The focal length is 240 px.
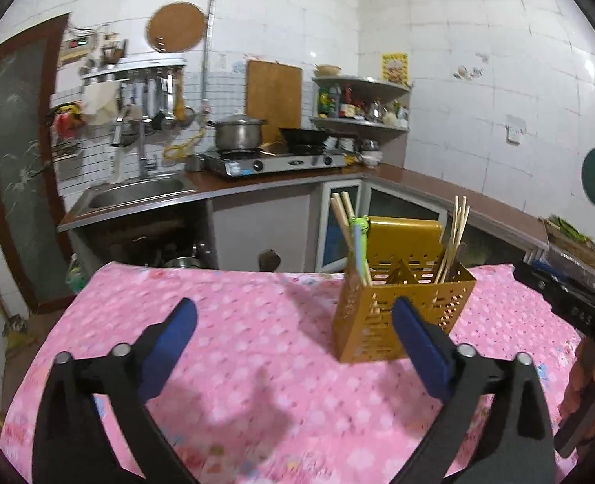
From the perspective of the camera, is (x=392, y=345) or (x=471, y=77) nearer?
(x=392, y=345)

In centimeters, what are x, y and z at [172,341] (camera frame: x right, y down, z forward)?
(-5.0, 4.1, 8.3)

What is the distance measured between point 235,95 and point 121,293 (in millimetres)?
1370

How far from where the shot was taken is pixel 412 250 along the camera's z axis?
289 millimetres

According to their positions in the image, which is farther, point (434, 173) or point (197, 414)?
point (434, 173)

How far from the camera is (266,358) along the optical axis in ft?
0.912

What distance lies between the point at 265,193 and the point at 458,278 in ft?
3.111

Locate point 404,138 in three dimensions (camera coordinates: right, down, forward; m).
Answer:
(0.831, -0.793, 1.621)

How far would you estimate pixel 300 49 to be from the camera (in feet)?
4.436

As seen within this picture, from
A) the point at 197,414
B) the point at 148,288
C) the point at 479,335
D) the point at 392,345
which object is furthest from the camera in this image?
the point at 148,288

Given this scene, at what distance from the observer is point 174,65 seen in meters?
0.912

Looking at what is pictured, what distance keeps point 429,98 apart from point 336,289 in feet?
5.585

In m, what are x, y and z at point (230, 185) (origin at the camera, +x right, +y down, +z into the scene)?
(-0.277, -0.231, 0.953)

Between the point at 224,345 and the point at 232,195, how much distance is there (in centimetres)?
80.3

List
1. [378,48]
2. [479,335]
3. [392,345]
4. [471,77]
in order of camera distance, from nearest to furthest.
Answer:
[392,345] < [479,335] < [471,77] < [378,48]

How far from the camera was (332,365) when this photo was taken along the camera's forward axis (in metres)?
0.275

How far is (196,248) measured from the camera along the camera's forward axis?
4.076ft

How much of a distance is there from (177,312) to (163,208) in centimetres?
93.5

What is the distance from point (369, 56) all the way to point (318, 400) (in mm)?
2303

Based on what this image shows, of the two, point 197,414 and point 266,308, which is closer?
point 197,414

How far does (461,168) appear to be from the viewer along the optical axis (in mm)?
1330

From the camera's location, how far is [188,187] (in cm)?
91.9

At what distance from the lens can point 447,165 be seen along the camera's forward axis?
1.411 metres
